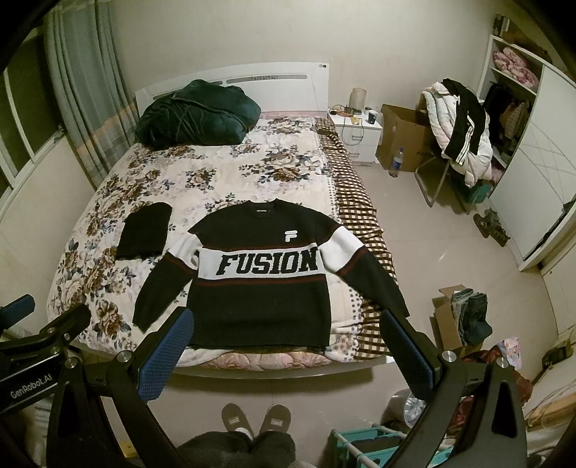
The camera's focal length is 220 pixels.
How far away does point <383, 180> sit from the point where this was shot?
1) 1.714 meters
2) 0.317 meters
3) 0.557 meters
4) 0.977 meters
1) 1.714 meters
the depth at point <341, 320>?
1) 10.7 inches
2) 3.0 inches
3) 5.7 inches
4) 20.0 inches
4) 20.0 inches
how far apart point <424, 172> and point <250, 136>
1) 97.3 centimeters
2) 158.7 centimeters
2) 158.7 centimeters
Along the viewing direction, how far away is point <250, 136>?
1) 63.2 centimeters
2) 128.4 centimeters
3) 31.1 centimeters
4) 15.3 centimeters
2) 128.4 centimeters
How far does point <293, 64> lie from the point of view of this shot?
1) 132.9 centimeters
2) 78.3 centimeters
1) 132.9 centimeters
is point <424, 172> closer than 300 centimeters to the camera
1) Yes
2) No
1) Yes
